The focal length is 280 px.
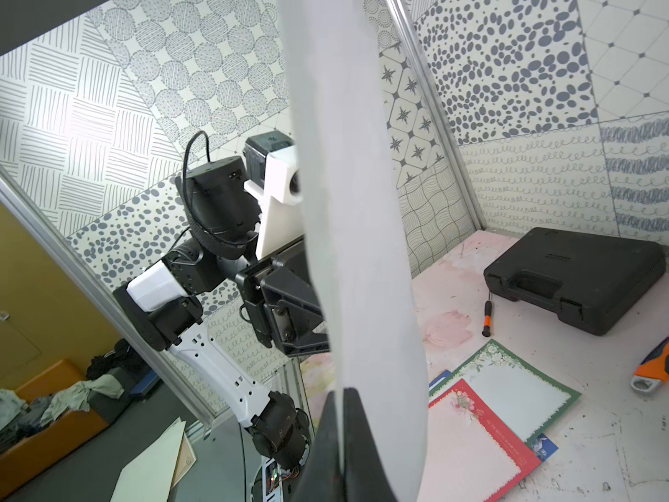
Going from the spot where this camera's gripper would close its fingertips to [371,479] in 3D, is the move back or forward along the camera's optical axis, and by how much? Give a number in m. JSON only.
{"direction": "back", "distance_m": 0.035}

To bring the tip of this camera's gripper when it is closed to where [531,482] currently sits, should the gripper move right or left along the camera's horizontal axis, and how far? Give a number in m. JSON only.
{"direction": "right", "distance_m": 0.257}

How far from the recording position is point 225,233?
261 mm

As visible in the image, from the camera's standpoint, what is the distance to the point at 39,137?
615mm

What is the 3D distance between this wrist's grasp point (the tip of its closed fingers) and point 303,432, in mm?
596

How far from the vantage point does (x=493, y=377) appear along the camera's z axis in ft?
1.66

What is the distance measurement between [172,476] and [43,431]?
11.297 feet

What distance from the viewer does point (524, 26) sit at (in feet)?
1.70

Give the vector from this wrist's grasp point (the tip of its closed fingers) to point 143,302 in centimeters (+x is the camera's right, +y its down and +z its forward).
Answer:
(-29.7, 2.5, 34.4)

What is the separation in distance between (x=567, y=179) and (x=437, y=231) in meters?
0.38

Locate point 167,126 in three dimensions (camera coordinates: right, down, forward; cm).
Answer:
(-39.7, -27.6, 66.7)

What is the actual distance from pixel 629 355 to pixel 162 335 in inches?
29.10

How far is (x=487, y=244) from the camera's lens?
832mm

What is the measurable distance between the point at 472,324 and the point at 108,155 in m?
0.90

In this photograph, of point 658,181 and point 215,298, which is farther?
point 215,298

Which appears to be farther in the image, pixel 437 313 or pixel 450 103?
pixel 450 103

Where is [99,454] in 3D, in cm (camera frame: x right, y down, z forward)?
(-213.5, 171.7, 261.8)

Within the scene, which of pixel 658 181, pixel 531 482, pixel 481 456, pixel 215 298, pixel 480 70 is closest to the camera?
pixel 531 482

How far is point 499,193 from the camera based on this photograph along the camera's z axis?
0.80 meters

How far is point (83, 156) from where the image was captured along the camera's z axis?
64.1cm

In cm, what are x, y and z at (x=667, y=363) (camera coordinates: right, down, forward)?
(45.7, 14.4, 38.3)

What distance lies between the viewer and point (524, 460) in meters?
0.39

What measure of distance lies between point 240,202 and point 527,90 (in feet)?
2.12

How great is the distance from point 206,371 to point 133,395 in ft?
11.68

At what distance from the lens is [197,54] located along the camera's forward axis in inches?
25.66

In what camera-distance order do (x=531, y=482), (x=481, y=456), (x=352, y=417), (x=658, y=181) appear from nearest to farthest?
(x=352, y=417) → (x=531, y=482) → (x=481, y=456) → (x=658, y=181)
